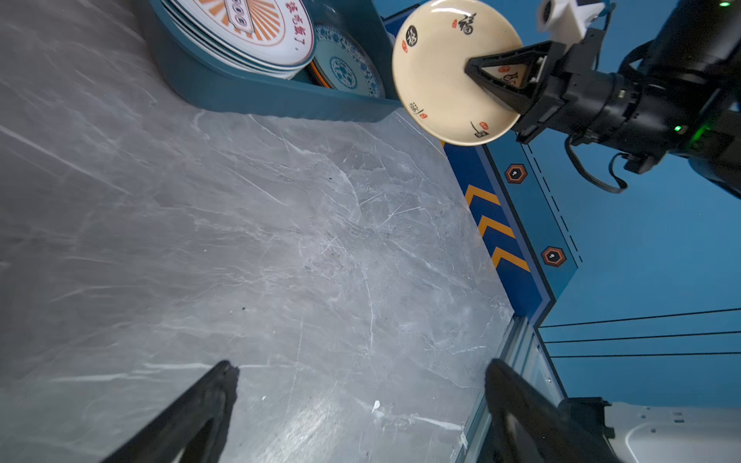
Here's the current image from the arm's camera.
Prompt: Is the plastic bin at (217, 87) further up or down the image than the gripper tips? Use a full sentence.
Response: The plastic bin at (217, 87) is further up in the image.

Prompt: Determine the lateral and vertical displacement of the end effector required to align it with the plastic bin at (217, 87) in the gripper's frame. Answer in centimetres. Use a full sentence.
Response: In its own frame, the gripper should go toward the plastic bin by 11.9 cm to the left and 8.8 cm up.

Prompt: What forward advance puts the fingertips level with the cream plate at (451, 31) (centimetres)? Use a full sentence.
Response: Looking down the gripper's axis, the fingertips are behind the cream plate at (451, 31) by 28.4 cm.

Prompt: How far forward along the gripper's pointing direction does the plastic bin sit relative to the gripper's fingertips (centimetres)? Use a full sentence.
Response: Measured along the approach axis, the fingertips are short of the plastic bin by 18.7 cm.

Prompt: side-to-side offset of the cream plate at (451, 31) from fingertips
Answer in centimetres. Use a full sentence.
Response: The left/right gap between the gripper fingers and the cream plate at (451, 31) measures 10.4 cm to the right.

